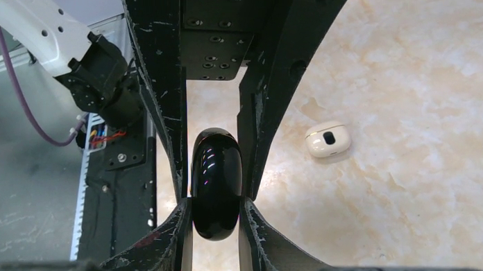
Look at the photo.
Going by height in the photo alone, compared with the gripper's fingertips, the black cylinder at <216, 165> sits higher.
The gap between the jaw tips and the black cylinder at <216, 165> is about 27 millimetres.
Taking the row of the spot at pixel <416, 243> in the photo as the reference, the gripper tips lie above it.
